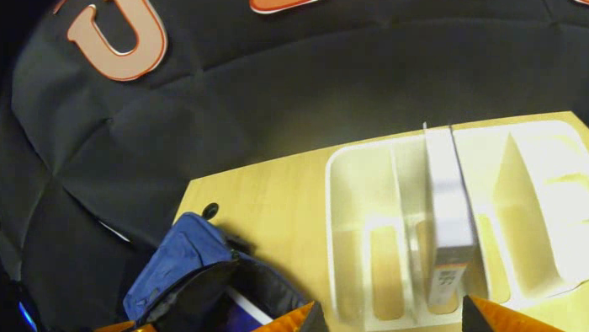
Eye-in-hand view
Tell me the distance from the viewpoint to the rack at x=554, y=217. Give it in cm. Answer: 18.6
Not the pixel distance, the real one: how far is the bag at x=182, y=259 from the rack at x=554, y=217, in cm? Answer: 56.4
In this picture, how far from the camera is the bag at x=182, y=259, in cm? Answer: 43.2
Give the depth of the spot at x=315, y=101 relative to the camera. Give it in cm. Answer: 52.2
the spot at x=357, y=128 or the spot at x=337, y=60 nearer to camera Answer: spot at x=337, y=60
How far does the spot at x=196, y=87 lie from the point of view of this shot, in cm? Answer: 49.8
